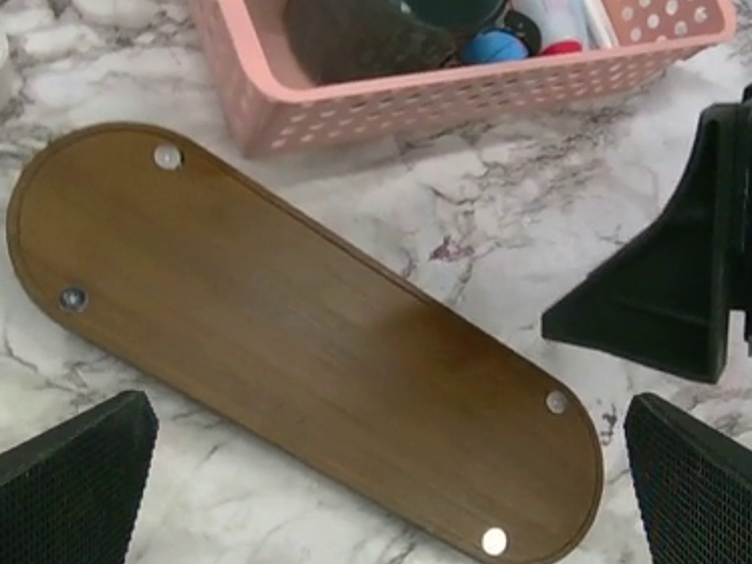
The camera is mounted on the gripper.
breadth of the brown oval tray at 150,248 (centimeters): 9.8
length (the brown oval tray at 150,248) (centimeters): 30.6
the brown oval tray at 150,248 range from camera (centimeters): 34.0
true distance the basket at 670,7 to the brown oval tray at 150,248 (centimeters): 34.0
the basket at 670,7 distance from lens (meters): 0.478
